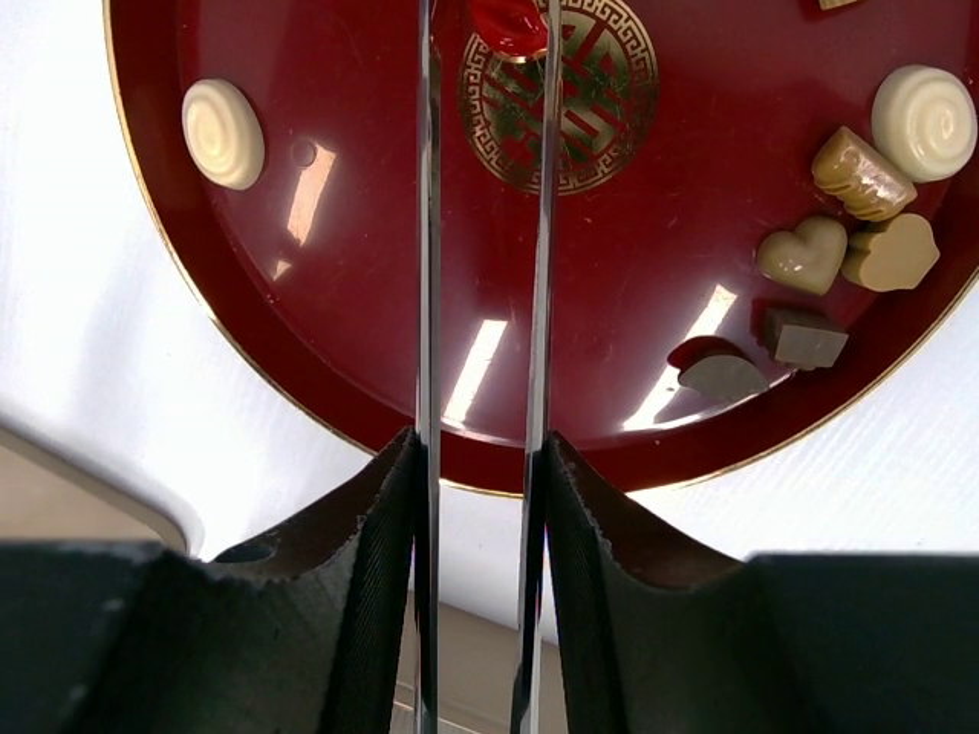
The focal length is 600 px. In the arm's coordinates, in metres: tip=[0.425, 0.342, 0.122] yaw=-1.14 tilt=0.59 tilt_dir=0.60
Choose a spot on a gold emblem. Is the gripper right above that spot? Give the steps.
Gold emblem: pixel (609, 60)
Where the gripper would land: (512, 342)
Error right in the image ≈ 0.032 m
Error up in the image ≈ 0.102 m
Image right, in the arm's axes = (cos(yaw), sin(yaw)) = (cos(-1.14), sin(-1.14)) = (0.418, -0.909)
Image up, in the arm's axes = (-sin(yaw), cos(yaw)) = (0.909, 0.418)
Move = error right × image right + error up × image up = 0.032 × (0.418, -0.909) + 0.102 × (0.909, 0.418) = (0.106, 0.014) m
New position = tip + move = (0.425, 0.342) + (0.106, 0.014) = (0.531, 0.356) m
Length of the move = √(0.106² + 0.014²) = 0.107 m
Lined up (within 0.02 m)? 0.107 ≥ 0.02, so no
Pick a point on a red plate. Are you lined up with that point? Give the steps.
Red plate: pixel (705, 106)
Where the gripper would land: (512, 342)
Error right in the image ≈ 0.066 m
Error up in the image ≈ 0.088 m
Image right, in the arm's axes = (cos(yaw), sin(yaw)) = (cos(-1.14), sin(-1.14)) = (0.418, -0.909)
Image up, in the arm's axes = (-sin(yaw), cos(yaw)) = (0.909, 0.418)
Move = error right × image right + error up × image up = 0.066 × (0.418, -0.909) + 0.088 × (0.909, 0.418) = (0.108, -0.023) m
New position = tip + move = (0.425, 0.342) + (0.108, -0.023) = (0.533, 0.319) m
Length of the move = √(0.108² + (-0.023)²) = 0.110 m
Lined up (within 0.02 m)? 0.110 ≥ 0.02, so no
